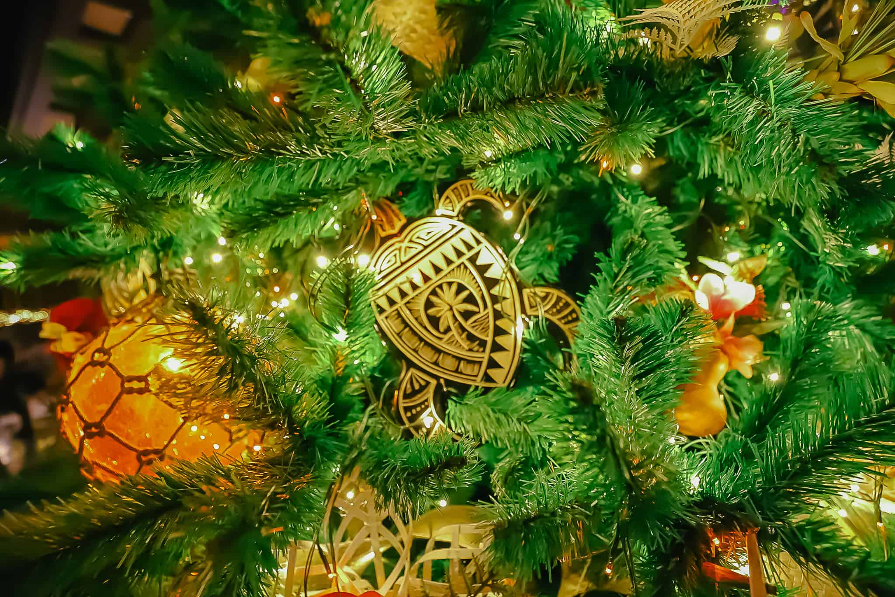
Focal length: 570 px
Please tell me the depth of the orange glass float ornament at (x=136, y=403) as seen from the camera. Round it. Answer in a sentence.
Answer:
From the lens, the orange glass float ornament at (x=136, y=403) is about 0.32m away.
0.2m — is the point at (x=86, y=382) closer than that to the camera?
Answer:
No
